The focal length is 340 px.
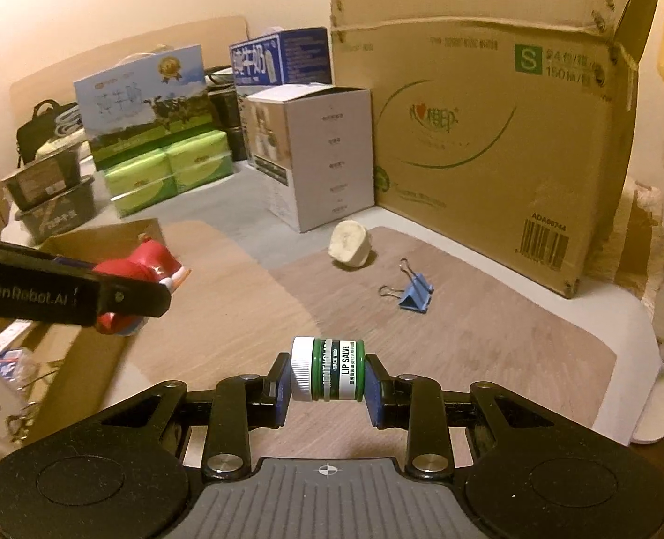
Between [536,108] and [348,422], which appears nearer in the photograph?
[348,422]

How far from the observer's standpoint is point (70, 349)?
22.8 cm

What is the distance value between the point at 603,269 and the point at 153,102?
0.81 m

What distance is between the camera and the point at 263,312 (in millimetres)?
351

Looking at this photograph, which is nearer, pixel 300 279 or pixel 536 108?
pixel 536 108

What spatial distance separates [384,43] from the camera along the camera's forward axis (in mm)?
370

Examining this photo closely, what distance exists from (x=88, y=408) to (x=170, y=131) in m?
0.58

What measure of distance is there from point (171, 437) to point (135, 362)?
0.28 m

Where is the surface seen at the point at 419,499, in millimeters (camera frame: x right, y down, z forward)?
(15, 37, 47)

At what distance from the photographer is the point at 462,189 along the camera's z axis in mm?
386

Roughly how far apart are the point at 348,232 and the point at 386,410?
12.36 inches

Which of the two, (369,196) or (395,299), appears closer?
(395,299)

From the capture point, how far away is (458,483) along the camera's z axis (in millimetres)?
52

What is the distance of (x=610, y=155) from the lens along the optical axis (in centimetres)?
24.2

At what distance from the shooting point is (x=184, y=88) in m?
0.60

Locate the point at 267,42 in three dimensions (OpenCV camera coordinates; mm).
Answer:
(-102, -367, 475)

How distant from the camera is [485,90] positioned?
0.30m
